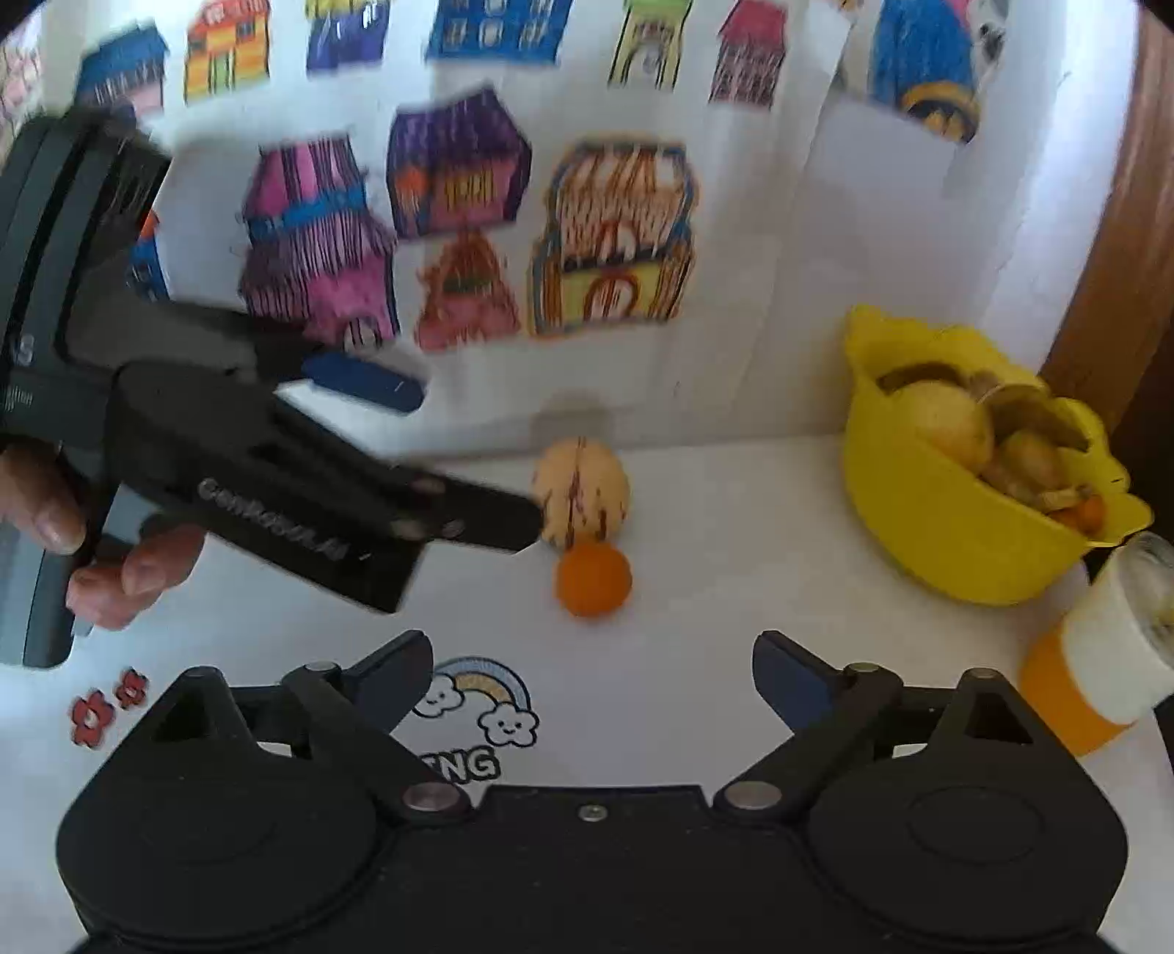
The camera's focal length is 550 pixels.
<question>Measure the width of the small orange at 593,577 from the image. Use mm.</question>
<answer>34 mm.</answer>
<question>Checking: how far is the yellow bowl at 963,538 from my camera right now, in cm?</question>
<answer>22.1 cm.</answer>
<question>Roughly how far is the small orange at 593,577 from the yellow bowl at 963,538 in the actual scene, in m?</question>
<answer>0.180 m.</answer>
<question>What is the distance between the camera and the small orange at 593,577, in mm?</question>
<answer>234 mm.</answer>
